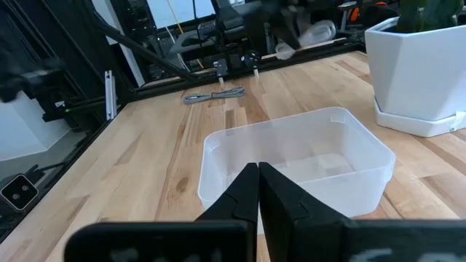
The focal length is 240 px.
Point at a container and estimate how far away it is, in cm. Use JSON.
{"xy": [316, 144], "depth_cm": 34.7}
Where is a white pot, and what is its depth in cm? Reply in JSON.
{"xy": [416, 59], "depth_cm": 28.2}
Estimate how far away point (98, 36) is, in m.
0.66
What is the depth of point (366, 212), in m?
0.25
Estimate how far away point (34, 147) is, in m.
2.69
